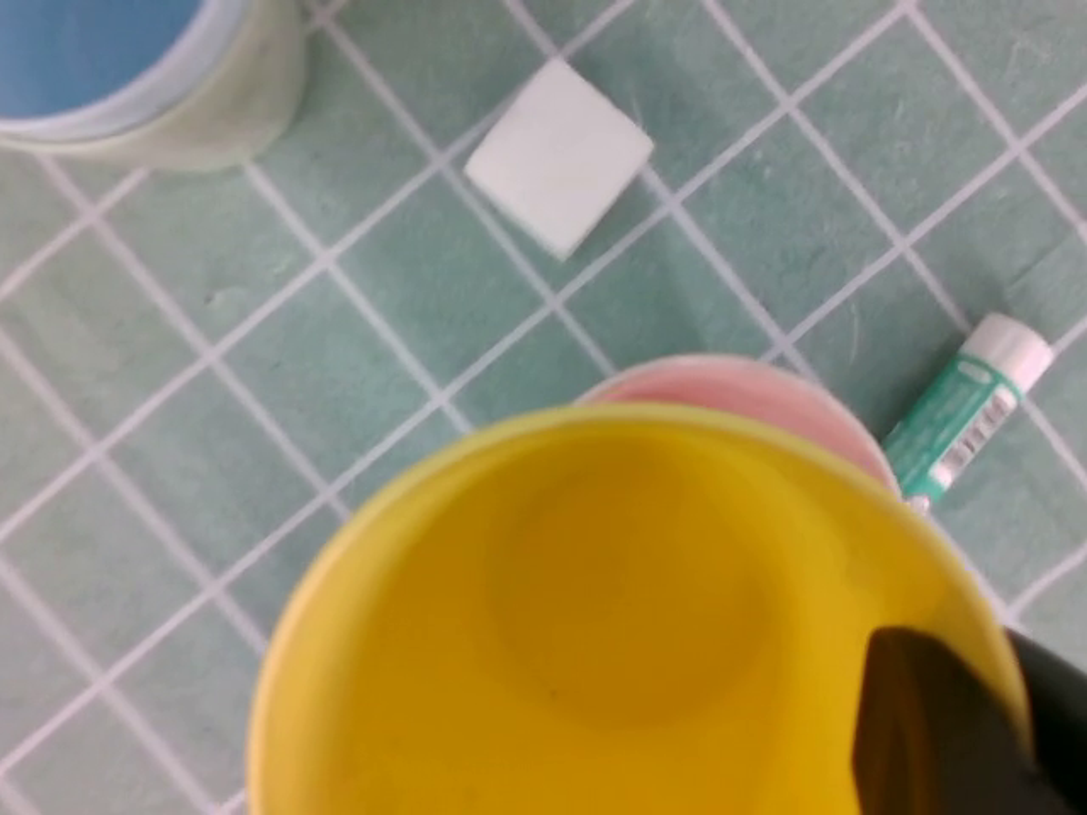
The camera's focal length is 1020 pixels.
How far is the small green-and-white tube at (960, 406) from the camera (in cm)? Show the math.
Real size ≈ 2.1 cm
Opposite edges: (932, 383), (992, 432)
Size in pixels = sqrt((992 - 932)^2 + (432 - 383)^2) = 77 px
Distance = focal length * real size / size in pixels = 1020 * 2.1 / 77 = 27.8 cm
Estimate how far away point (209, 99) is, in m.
0.211
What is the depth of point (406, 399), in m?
0.289
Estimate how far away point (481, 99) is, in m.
0.287
